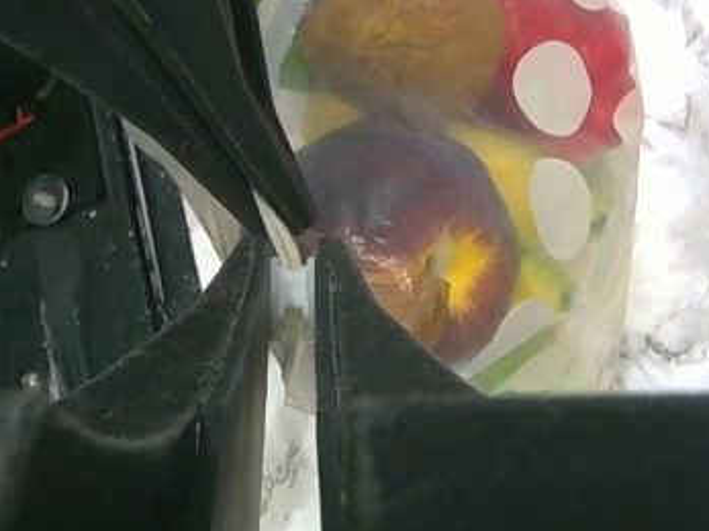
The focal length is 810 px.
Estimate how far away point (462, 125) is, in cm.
21.8
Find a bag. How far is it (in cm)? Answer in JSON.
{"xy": [450, 54], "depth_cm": 21.7}
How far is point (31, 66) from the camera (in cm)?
45.8
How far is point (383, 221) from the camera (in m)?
0.195
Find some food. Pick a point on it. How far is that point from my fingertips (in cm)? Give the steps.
Where the fingertips would meet: at (297, 255), depth ≈ 14.9 cm
Food: at (403, 195), depth ≈ 20.0 cm
Ahead = object depth - fingertip depth = 20.0 - 14.9 = 5.1 cm
Right of the fingertips ≈ 2.4 cm
Down from the fingertips ≈ -0.8 cm
Straight-line distance = √(ahead² + right² + down²) = √(5.1² + 2.4² + (-0.8)²) = 5.7 cm
